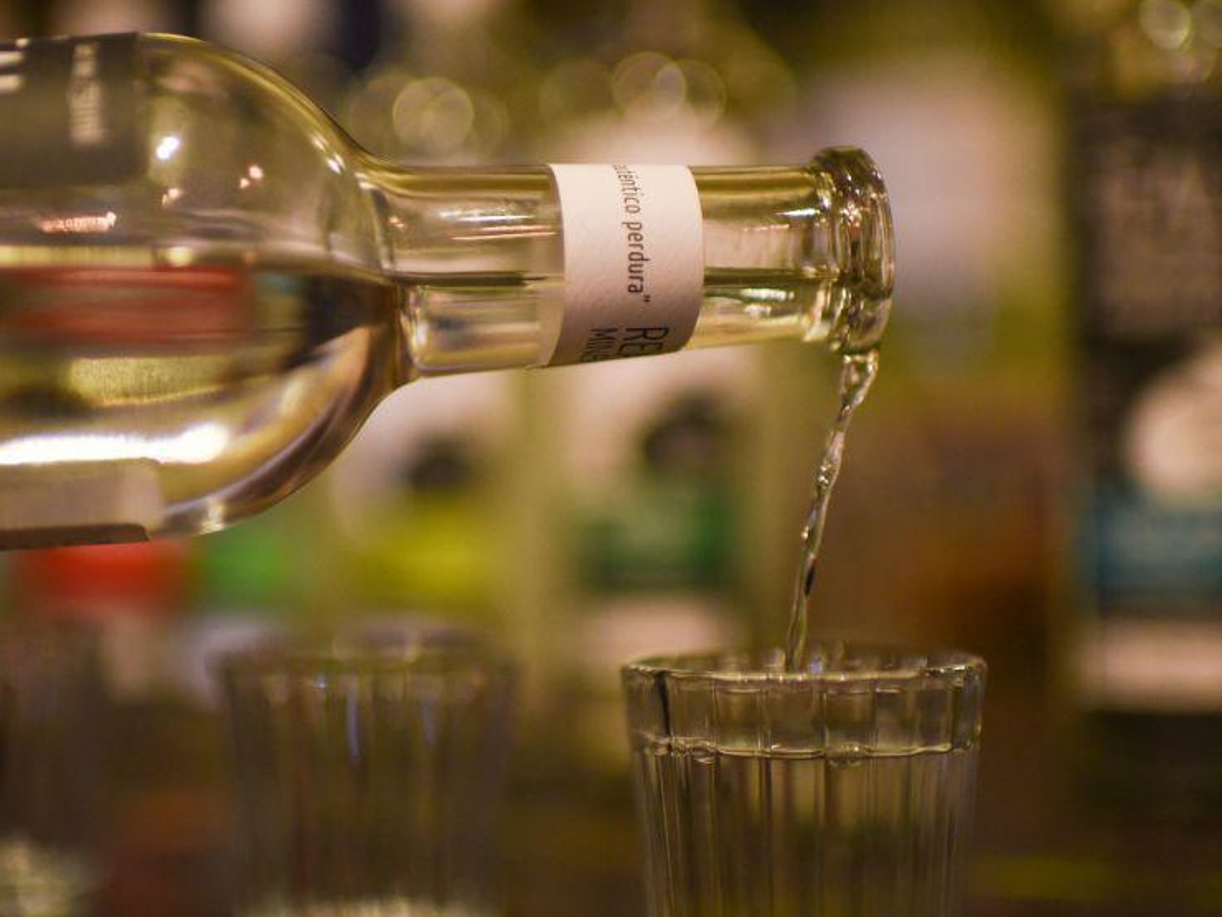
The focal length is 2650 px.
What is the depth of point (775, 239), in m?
0.385
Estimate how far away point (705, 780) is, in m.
0.353
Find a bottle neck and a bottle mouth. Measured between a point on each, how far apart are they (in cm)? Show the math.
Bottle neck: at (581, 261), depth: about 37.4 cm
Bottle mouth: at (860, 248), depth: about 38.6 cm
Gap in the image plane: about 4.2 cm
Depth gap = 38.6 - 37.4 = 1.2 cm
Total distance = sqrt(gap in the image plane^2 + depth gap^2) = sqrt(4.2^2 + 1.2^2) = 4.4 cm
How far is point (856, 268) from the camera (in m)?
0.386
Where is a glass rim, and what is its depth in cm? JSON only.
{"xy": [820, 673], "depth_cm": 35.2}
